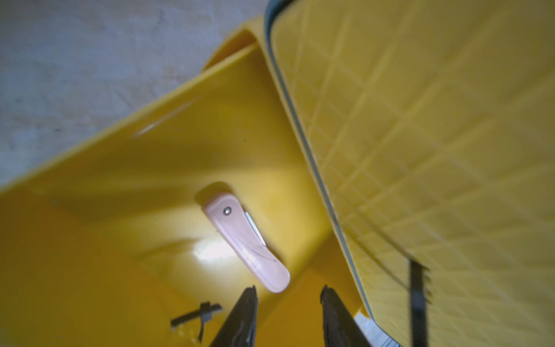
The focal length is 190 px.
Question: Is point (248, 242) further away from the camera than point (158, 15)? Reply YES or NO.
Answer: YES.

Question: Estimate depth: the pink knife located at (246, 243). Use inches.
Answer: 5.4

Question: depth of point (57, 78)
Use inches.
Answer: 3.3

